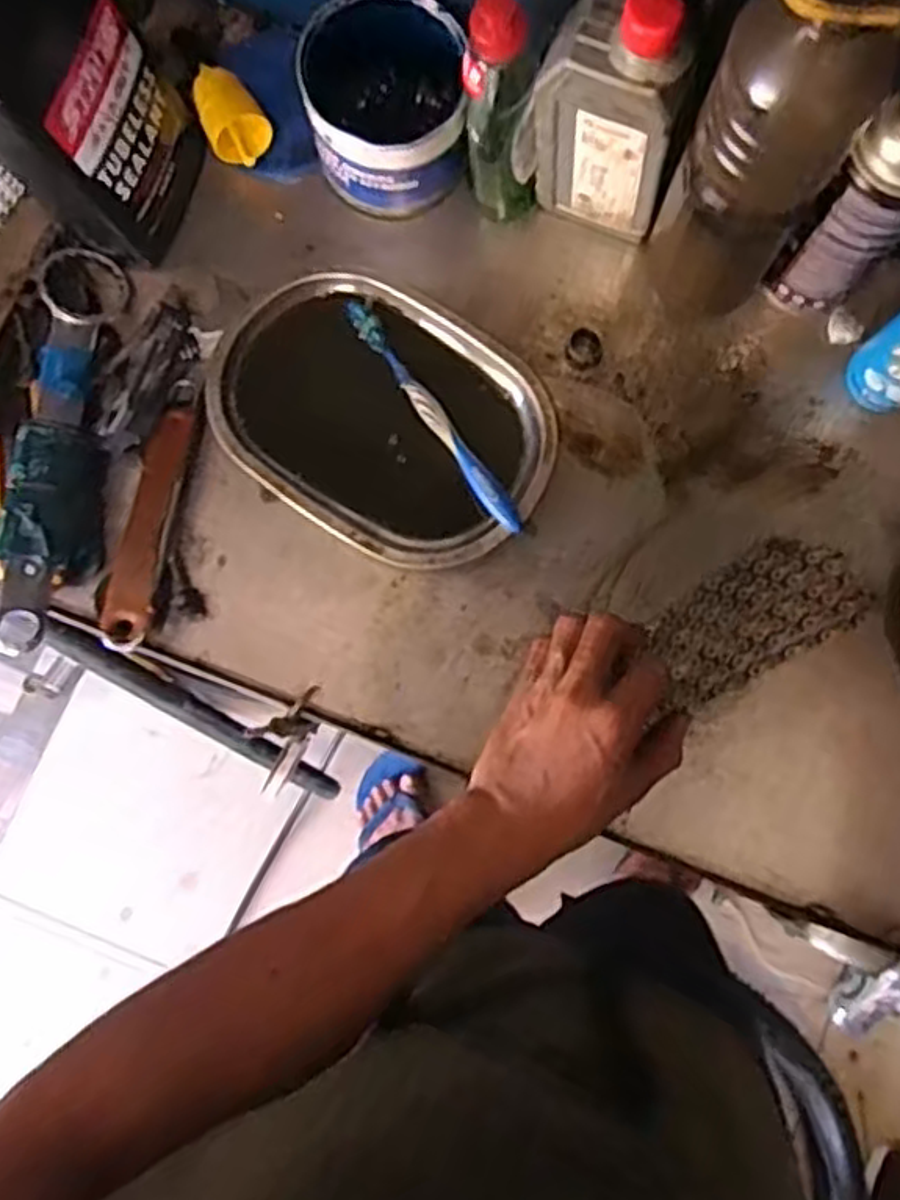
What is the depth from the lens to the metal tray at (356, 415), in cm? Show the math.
Edges: (223, 333), (531, 526)
Physical span parallel to the image plane ≈ 22.9 cm
Span in the image = √((531 - 223)² + (526 - 333)²) = 363 px
Focal length ≈ 930 px
Distance from the camera = focal length · physical span / span in the image = 930 · 22.9 / 363 = 58.7 cm
